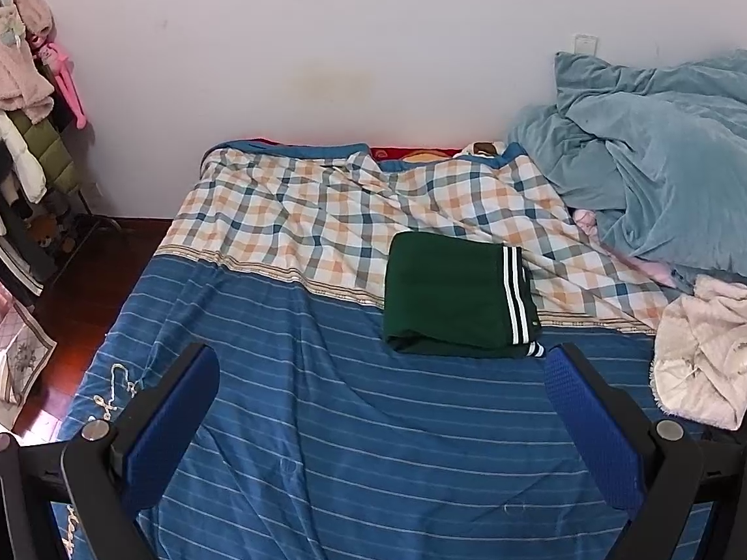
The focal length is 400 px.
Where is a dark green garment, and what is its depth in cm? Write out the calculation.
Location: (454, 296)
Edges: (385, 291), (531, 298)
Span in the image = √((531 - 385)² + (298 - 291)²) = 146 px
Actual span ≈ 30.3 cm
Depth = focal length × actual span / span in the image = 400 × 30.3 / 146 = 83.0 cm
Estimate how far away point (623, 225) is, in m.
0.81
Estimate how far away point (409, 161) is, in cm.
123.9
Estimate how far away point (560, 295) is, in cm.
82.4
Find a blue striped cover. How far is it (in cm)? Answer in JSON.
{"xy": [352, 484], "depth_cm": 56.9}
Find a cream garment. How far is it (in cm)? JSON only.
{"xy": [703, 375], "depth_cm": 56.6}
